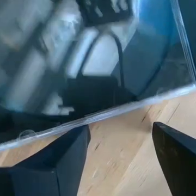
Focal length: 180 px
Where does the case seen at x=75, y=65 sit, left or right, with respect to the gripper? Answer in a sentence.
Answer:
Measured against the claw, the case seen at x=75, y=65 lies left.
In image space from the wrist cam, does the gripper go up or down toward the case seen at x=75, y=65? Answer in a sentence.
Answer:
For the jaws to point directly at the case seen at x=75, y=65, the camera frame direction is up.
